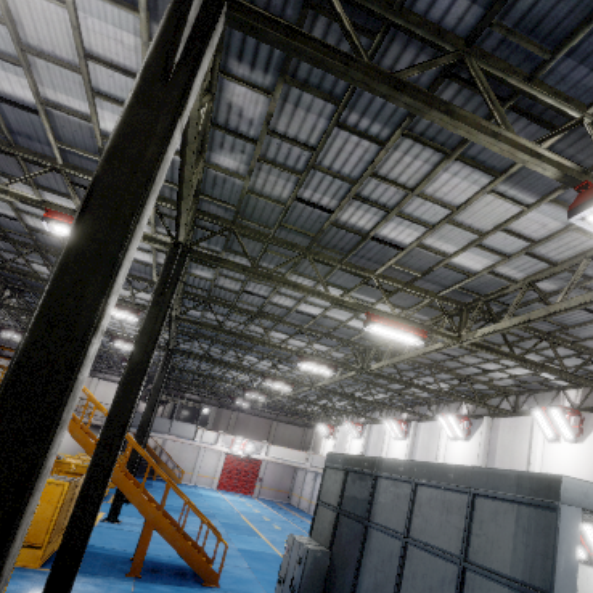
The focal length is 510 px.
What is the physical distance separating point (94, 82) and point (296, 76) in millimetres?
3685

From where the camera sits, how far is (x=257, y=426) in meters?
56.7

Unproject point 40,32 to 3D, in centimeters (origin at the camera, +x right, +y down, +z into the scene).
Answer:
(-365, -388, 843)

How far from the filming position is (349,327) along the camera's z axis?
19071mm

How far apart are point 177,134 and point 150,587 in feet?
47.2

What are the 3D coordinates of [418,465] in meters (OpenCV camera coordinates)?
(2.36, 3.21, 9.44)

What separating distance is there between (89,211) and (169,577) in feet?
50.9

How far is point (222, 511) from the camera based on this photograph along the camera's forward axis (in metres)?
36.3

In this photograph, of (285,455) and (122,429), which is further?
(285,455)

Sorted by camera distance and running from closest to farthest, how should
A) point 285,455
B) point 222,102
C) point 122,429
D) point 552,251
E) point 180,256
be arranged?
point 222,102 < point 552,251 < point 122,429 < point 180,256 < point 285,455

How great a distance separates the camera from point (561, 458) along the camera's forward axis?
1831 cm

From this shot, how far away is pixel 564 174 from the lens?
5.93 m

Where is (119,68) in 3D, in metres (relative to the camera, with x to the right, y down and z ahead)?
(-2.62, -3.51, 8.59)

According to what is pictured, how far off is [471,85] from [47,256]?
17619 millimetres

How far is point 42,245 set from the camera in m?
18.9

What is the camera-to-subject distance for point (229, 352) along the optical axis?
3037cm

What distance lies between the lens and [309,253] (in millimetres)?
13204

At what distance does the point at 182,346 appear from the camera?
31972 mm

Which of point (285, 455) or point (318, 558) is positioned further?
point (285, 455)

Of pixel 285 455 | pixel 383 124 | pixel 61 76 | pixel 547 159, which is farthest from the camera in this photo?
pixel 285 455

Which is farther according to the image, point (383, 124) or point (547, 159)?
point (383, 124)

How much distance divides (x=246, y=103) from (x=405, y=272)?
20.6ft

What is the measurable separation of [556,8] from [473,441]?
897 inches
